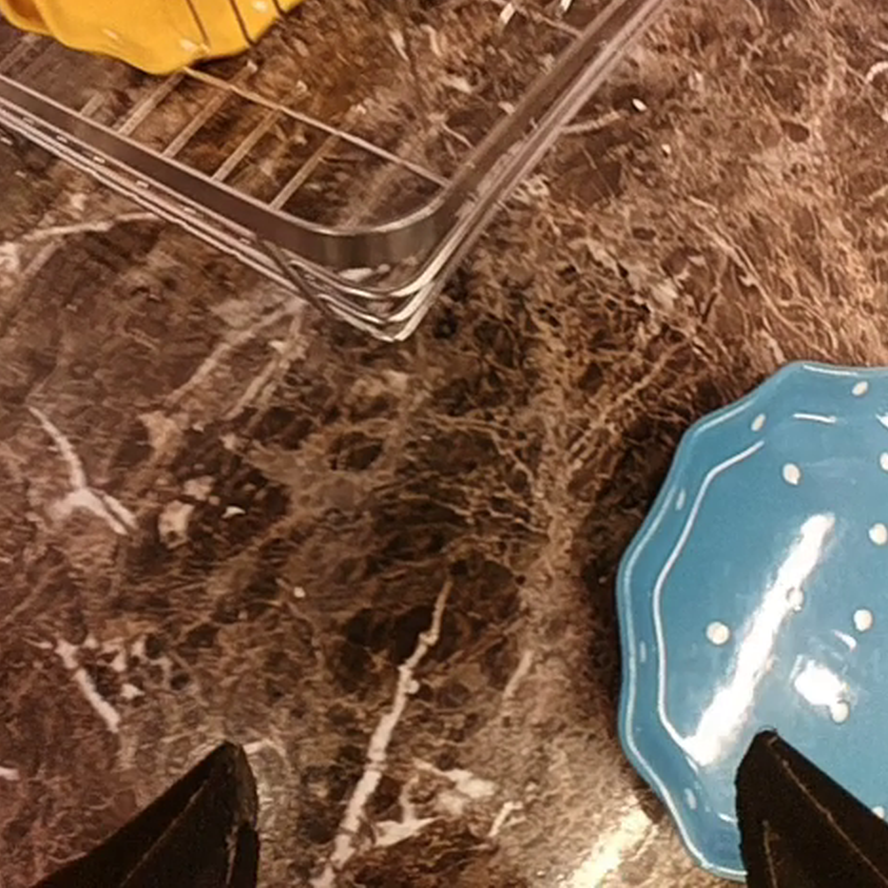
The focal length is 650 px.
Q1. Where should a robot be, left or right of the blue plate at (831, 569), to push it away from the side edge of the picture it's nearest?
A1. right

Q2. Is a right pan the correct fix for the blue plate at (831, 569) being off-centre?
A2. yes

